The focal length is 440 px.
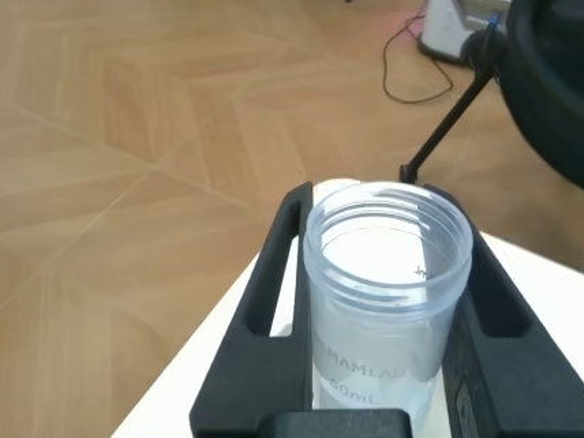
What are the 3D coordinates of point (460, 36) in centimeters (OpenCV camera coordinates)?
(63.3, -68.6, 159.6)

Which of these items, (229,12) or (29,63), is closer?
(29,63)

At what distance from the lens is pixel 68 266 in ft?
3.666

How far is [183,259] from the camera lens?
44.07 inches

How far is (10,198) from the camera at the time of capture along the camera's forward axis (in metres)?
1.264

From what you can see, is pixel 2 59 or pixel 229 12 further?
pixel 229 12

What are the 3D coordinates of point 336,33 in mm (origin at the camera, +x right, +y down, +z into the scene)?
(186, -765, 1801)

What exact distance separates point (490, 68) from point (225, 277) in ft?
2.579

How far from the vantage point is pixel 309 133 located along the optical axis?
4.656ft

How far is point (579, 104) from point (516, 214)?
570mm

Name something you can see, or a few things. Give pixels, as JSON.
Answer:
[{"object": "emptied clear tube", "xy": [388, 295]}]

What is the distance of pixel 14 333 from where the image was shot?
101.3 cm

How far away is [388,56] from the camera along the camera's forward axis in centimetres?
169.4

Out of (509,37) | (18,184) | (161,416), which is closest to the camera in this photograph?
(161,416)

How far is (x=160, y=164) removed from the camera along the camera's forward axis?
1340 mm

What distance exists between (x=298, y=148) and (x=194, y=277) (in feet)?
1.726

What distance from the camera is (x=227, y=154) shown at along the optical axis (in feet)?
4.462

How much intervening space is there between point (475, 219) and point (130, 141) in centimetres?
105.8
